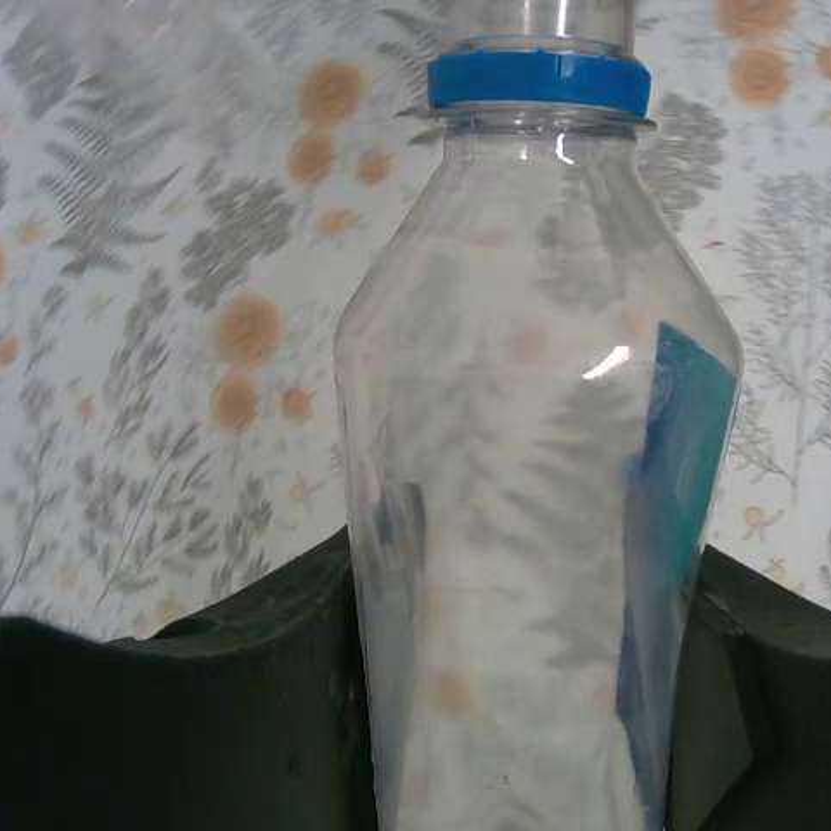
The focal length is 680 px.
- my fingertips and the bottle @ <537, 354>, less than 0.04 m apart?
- no
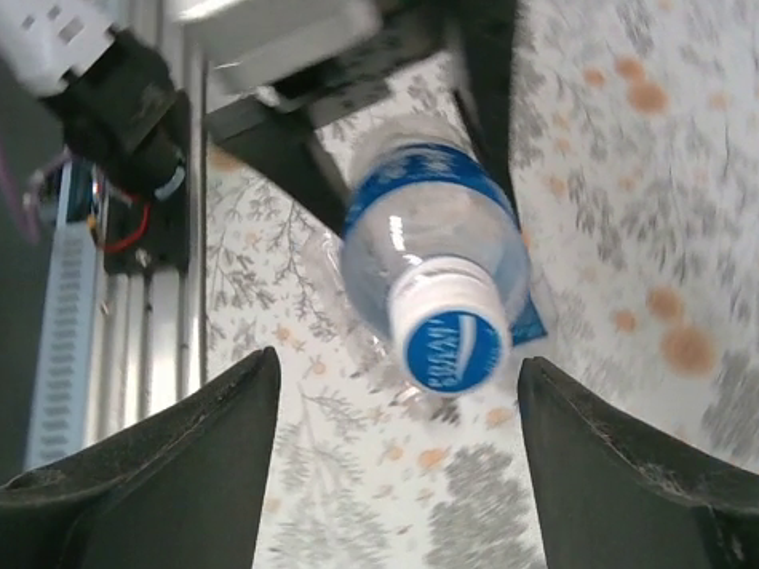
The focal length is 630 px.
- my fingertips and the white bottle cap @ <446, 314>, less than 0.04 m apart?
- yes
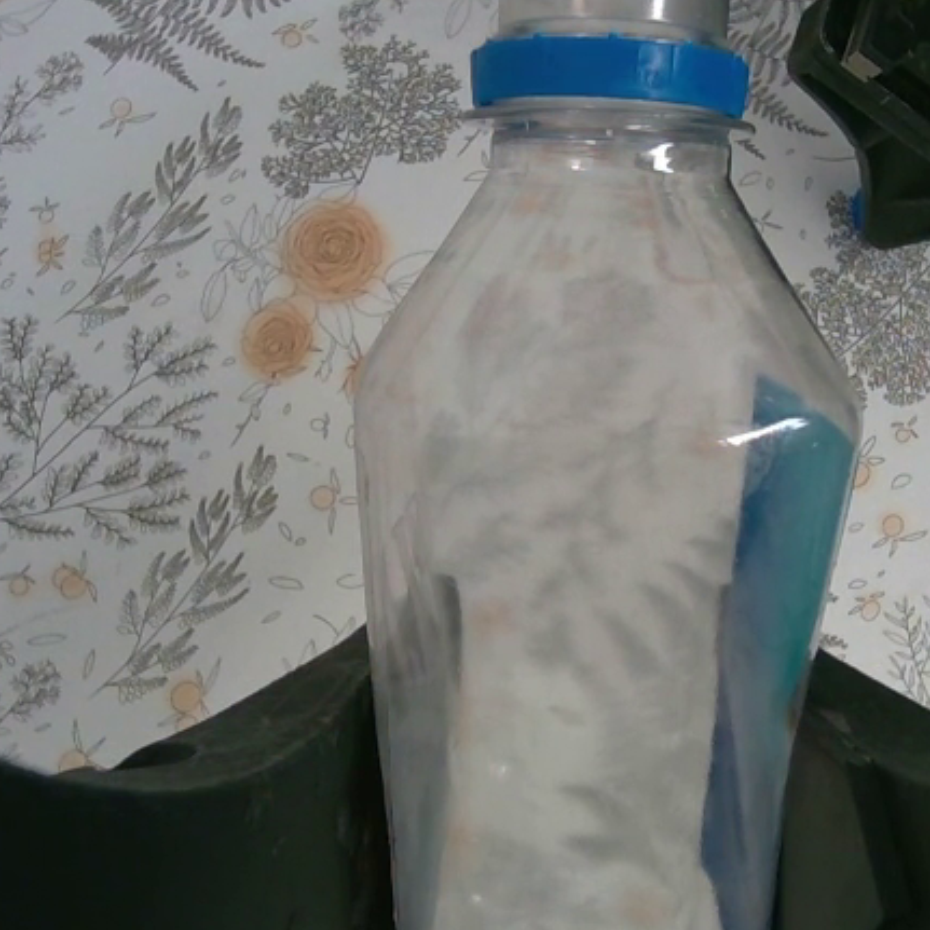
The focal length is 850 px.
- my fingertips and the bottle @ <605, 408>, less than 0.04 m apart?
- no
